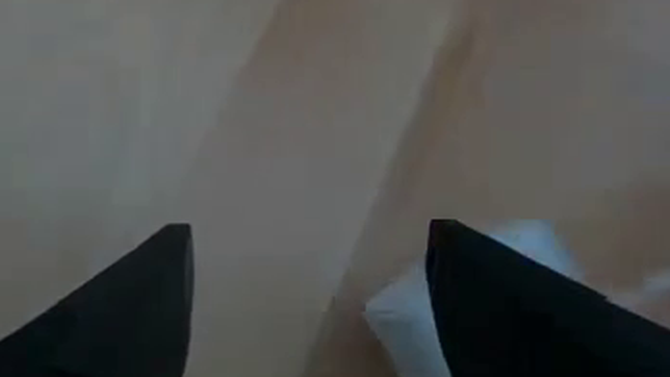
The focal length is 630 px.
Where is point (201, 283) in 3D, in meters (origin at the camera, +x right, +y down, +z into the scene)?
(-0.029, 0.021, 0.134)

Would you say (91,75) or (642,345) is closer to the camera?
(642,345)

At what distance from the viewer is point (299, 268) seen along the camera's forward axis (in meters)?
0.143

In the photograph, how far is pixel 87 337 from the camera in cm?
6.3

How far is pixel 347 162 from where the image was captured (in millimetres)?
152

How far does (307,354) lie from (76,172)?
0.064 meters

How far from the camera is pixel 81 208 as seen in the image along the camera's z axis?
128mm

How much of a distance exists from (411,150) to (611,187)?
58 millimetres

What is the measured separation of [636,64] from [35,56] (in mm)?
163

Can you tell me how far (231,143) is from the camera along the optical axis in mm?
143

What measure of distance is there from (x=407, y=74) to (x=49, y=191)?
9.2cm

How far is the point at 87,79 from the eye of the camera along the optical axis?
0.437 feet

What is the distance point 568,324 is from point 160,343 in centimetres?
4.8

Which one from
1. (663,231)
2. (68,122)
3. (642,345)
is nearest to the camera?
(642,345)

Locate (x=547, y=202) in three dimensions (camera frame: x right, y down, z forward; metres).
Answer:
(0.054, 0.003, 0.169)

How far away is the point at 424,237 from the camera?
0.155 m

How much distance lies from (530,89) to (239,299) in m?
0.096

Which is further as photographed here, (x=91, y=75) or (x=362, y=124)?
(x=362, y=124)

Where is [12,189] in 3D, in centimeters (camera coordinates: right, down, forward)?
(-6.8, 0.0, 12.4)

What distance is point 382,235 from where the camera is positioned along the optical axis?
5.95 inches

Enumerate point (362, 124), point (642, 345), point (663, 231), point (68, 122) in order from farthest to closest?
1. point (663, 231)
2. point (362, 124)
3. point (68, 122)
4. point (642, 345)

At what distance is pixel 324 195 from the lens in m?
0.148
